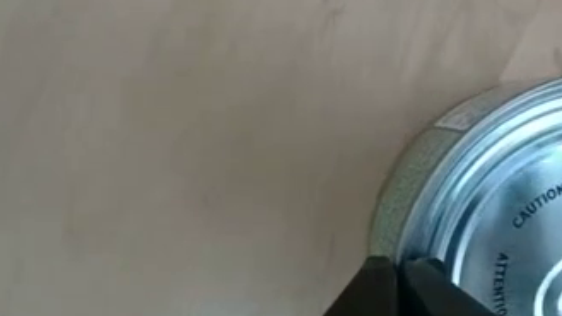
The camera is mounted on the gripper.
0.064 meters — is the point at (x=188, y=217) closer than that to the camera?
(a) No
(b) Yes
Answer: a
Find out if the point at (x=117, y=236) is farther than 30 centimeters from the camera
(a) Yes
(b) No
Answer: b
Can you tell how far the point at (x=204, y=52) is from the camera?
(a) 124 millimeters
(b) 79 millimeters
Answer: a
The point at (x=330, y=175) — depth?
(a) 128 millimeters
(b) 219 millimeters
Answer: a
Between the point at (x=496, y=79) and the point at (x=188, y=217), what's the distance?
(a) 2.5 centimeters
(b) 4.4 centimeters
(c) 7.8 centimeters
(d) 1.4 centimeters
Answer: c
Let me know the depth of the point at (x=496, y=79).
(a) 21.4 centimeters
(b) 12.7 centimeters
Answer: b
